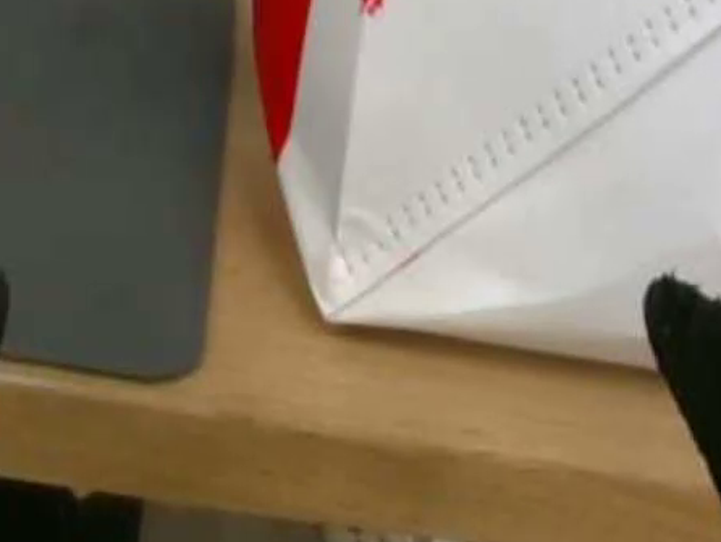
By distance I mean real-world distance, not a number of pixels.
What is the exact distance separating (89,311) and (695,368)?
15.1cm

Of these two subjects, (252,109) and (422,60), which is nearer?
(422,60)

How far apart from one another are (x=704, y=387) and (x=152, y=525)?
48.13 inches

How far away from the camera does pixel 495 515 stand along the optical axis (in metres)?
0.198

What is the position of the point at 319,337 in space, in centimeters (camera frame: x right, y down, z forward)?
(-1.3, 1.4, 22.0)

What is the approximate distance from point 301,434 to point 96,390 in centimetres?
5.1

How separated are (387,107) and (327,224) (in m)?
0.030

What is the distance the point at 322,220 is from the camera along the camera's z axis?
223mm

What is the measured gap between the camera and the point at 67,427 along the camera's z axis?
0.605 ft

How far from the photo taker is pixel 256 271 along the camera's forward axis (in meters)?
0.243

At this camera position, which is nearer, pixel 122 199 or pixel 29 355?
pixel 29 355

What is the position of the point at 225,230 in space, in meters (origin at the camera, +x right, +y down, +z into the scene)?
(-0.047, -0.010, 0.262)

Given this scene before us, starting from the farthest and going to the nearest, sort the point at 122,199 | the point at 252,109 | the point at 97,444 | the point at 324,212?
1. the point at 252,109
2. the point at 122,199
3. the point at 324,212
4. the point at 97,444

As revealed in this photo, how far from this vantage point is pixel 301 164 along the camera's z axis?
232 millimetres

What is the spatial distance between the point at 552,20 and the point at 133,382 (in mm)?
126

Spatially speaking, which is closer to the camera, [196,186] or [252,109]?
[196,186]

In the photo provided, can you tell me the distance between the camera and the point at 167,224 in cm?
25.6

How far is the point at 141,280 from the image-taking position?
22.6 centimetres

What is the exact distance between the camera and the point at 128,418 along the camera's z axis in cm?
18.5

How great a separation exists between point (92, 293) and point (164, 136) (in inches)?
4.28

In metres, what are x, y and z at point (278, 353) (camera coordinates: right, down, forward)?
(-0.023, 0.017, 0.210)

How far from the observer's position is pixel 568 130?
211 millimetres

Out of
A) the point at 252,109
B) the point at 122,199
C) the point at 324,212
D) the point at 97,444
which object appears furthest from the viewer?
the point at 252,109
